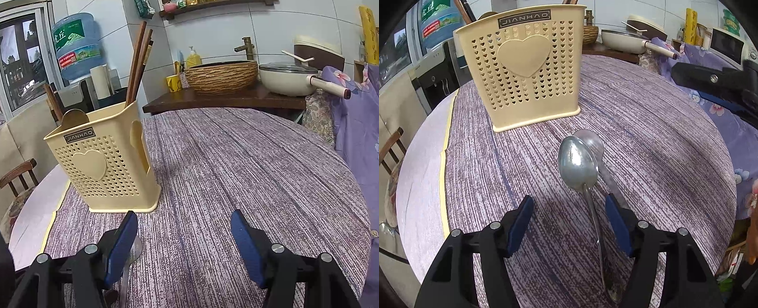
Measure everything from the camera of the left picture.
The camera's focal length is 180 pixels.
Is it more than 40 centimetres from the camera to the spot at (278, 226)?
No
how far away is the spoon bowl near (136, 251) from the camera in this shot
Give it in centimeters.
19.7
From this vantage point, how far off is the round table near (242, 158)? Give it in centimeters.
33.4
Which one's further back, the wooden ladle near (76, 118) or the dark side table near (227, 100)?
dark side table
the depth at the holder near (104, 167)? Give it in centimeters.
21.6
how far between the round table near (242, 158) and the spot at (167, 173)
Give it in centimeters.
14.5
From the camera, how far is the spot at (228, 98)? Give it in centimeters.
73.2
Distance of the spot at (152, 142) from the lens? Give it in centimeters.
46.6
